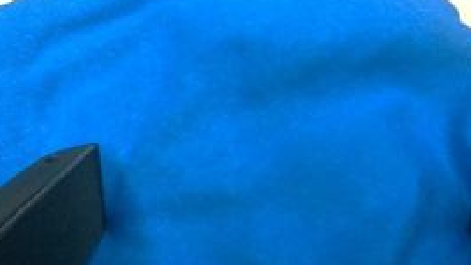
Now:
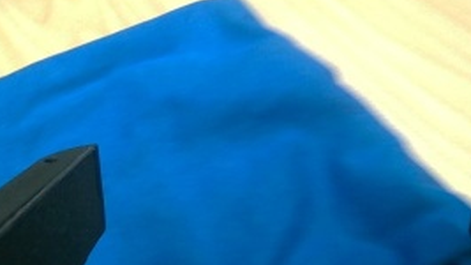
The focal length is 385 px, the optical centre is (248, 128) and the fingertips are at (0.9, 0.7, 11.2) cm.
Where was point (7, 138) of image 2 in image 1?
[10, 85]
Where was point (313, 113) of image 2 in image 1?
[418, 62]
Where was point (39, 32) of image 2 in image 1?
out of view
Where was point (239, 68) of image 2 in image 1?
[314, 1]
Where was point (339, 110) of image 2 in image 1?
[459, 60]
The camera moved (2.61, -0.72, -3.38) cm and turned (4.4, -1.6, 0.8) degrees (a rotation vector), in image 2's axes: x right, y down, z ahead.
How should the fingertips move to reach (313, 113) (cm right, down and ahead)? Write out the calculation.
Same point in image 1: (418, 62)
Lens distortion: small
Without the rotation = (418, 62) rotated by (-4.4, 1.6, -0.8) degrees = (428, 89)
Parallax in x = 428 - 313 = 115 px
Pixels from centre = 428 - 248 = 180 px
Depth = (focal length × move right - pixels from centre × move ahead) / parallax = (385 × 2.61 - 180 × (-3.38)) / 115 = (1004.85 - (-608.4)) / 115 = 1613.25 / 115 = 14.0 cm
Right of the camera = (x - centre x) × depth / focal length = (313 - 248) × 14.0 / 385 = 2.4 cm
Down from the camera = (y - centre y) × depth / focal length = (113 - 128) × 14.0 / 385 = -0.5 cm
From the fingertips = (right, down, depth) - fingertips = (2.4, -0.5, 14.0) - (0.9, 0.7, 11.2) = (1.5, -1.2, 2.8) cm
Between the fingers? no
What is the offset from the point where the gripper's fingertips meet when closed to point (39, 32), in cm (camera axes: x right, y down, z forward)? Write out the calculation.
Same point in image 1: out of view, so can't triangulate
Depth ≈ 19.1 cm
Right of the camera = (x - centre x) × depth / focal length = (39 - 248) × 19.1 / 385 = -10.4 cm
Down from the camera = (y - centre y) × depth / focal length = (32 - 128) × 19.1 / 385 = -4.8 cm
From the fingertips = (right, down, depth) - fingertips = (-10.4, -4.8, 19.1) - (0.9, 0.7, 11.2) = (-11.3, -5.5, 7.9) cm
Between the fingers? no
